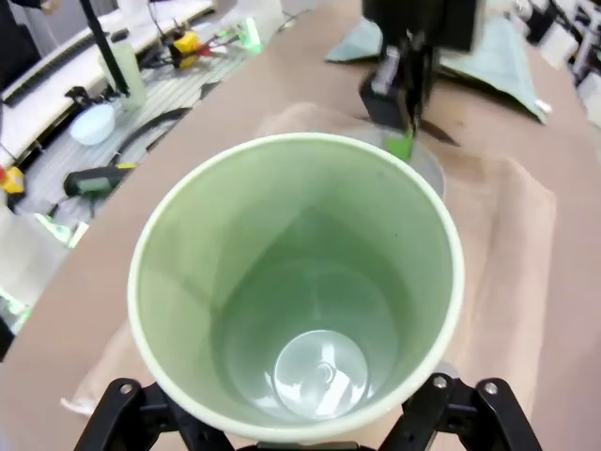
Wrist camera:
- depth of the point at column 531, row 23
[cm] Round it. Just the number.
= 15
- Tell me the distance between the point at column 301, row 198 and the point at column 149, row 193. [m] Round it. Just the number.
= 0.30
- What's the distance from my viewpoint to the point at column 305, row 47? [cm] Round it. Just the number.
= 54
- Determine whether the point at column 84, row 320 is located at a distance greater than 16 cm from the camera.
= Yes
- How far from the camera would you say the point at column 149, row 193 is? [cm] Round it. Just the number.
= 36
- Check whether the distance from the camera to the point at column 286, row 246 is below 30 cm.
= Yes
